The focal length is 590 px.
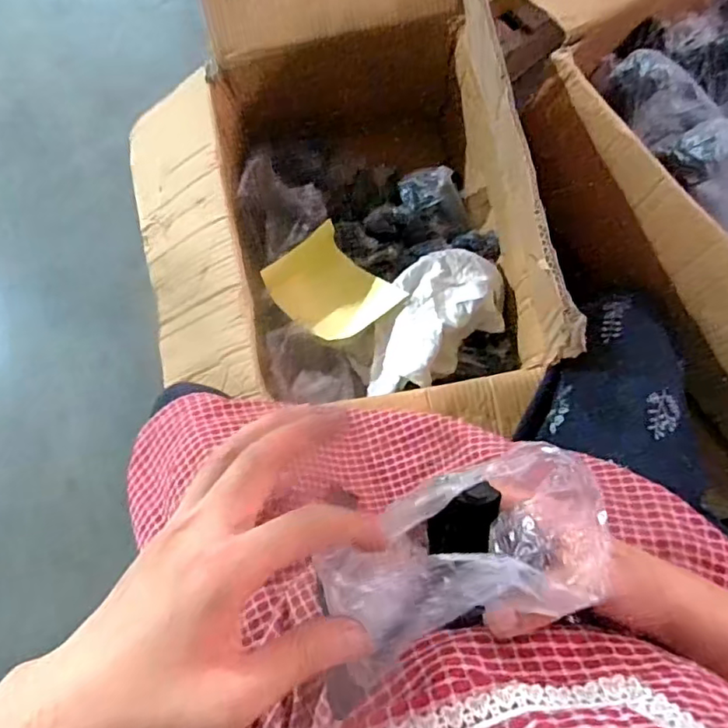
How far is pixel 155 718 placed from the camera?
0.222 m

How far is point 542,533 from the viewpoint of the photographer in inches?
11.88

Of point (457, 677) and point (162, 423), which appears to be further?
point (162, 423)

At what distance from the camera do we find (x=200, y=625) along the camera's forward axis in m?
0.226

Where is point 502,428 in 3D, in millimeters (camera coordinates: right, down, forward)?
(164, 77, 695)

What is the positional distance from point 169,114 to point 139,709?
2.575 ft

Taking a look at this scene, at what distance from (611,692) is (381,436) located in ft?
1.247

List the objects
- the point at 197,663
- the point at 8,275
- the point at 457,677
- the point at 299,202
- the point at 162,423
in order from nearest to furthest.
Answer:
the point at 197,663 < the point at 457,677 < the point at 162,423 < the point at 299,202 < the point at 8,275

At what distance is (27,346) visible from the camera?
1.157 metres

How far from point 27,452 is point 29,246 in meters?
0.427

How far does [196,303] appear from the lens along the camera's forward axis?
748 mm

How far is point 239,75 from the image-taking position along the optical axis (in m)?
0.800

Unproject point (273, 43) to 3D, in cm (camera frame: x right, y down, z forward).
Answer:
(-12.3, -43.5, 79.5)

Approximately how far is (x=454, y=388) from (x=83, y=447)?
0.787 metres

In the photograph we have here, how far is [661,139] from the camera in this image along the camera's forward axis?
0.730 metres

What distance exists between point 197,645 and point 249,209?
741 millimetres

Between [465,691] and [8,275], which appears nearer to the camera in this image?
[465,691]

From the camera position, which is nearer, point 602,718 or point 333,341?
point 602,718

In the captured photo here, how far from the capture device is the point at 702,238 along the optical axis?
1.913 feet

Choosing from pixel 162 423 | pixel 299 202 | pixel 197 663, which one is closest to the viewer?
pixel 197 663

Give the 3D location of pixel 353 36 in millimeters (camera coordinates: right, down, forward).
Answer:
(-15, -463, 830)

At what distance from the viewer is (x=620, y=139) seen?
1.979 ft

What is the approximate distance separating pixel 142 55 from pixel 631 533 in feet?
4.849
